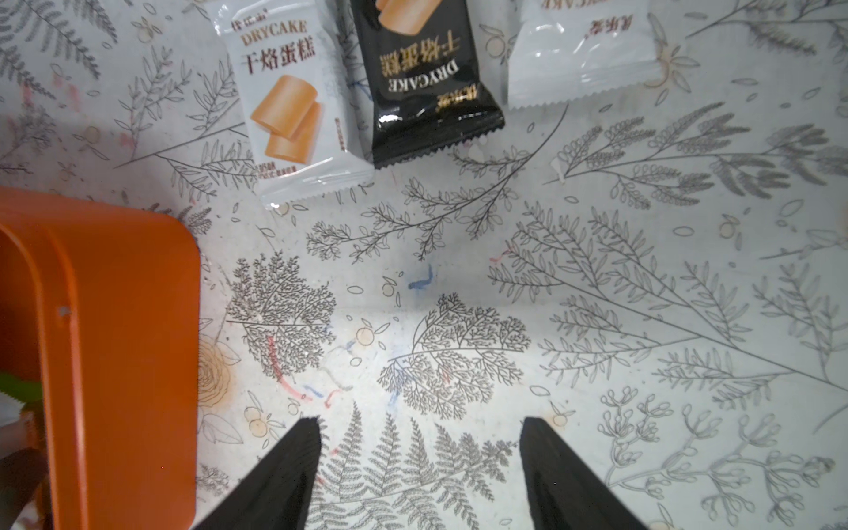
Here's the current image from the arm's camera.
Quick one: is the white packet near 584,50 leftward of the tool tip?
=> no
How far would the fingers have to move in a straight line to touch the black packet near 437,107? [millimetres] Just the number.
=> 110
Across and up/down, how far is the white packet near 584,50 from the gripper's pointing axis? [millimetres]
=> right 61, up 105
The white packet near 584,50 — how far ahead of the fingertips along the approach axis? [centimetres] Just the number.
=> 7.1
